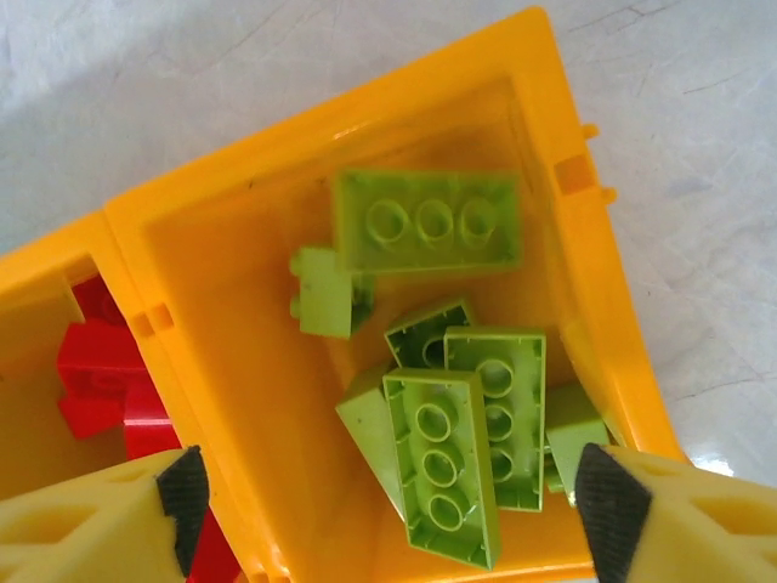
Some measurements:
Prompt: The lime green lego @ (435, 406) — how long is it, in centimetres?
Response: 6.4 centimetres, roughly.

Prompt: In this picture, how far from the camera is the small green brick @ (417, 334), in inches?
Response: I'd estimate 6.9 inches.

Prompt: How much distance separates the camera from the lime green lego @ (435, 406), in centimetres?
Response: About 15.1 centimetres.

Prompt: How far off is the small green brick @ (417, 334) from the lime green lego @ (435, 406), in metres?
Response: The distance is about 0.031 metres.

